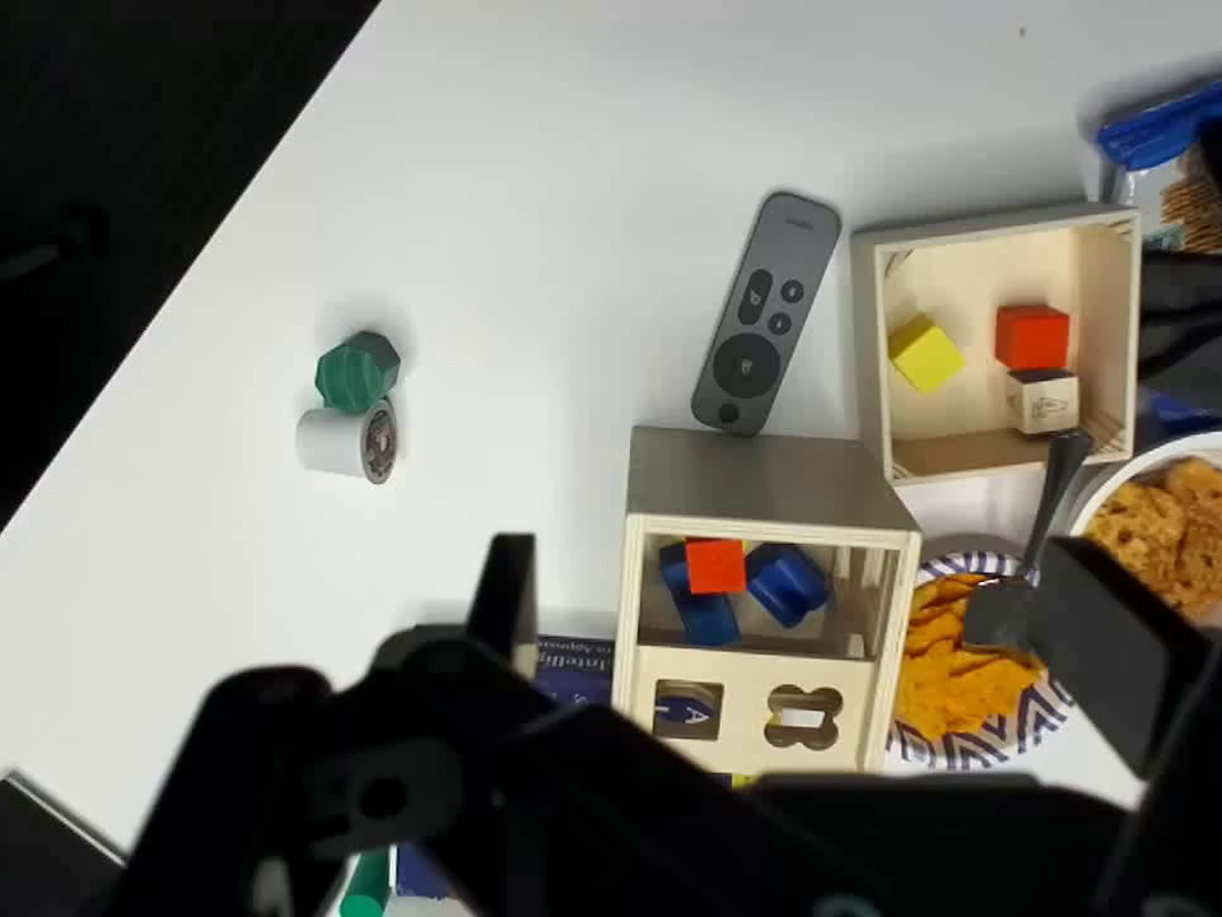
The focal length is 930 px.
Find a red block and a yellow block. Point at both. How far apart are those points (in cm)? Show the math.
Red block: at (1032, 326), depth ≈ 51.2 cm
Yellow block: at (924, 354), depth ≈ 51.8 cm
Gap in the image plane ≈ 5.9 cm
Depth gap = 51.8 - 51.2 = 0.6 cm
Total distance = √(gap in the image plane² + depth gap²) = √(5.9² + 0.6²) = 5.9 cm
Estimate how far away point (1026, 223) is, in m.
0.472
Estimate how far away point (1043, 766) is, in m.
0.638
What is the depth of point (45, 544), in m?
0.619
